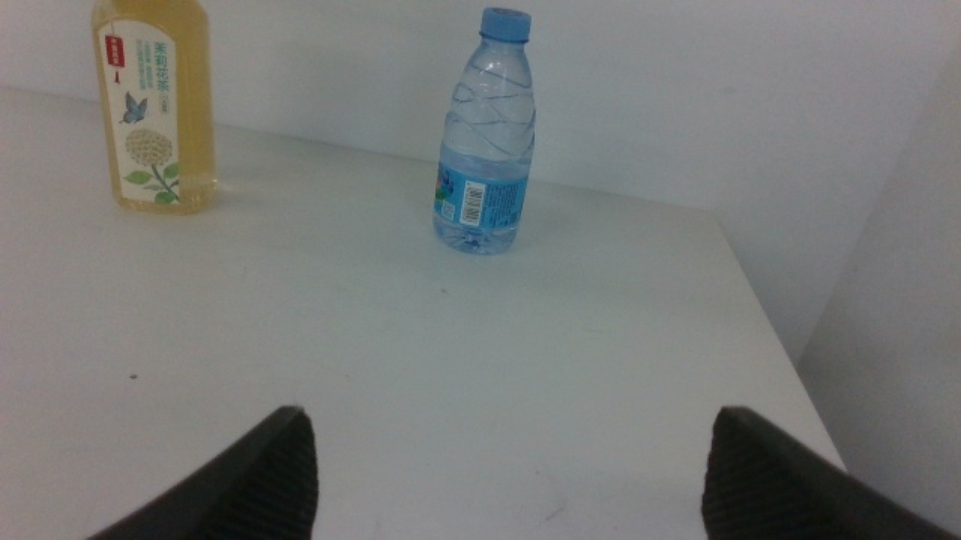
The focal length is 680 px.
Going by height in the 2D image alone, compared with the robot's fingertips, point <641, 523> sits lower.
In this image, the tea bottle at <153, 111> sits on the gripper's left.
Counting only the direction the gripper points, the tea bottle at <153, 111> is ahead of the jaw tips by 13in.
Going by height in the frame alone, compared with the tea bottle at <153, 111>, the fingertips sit lower.
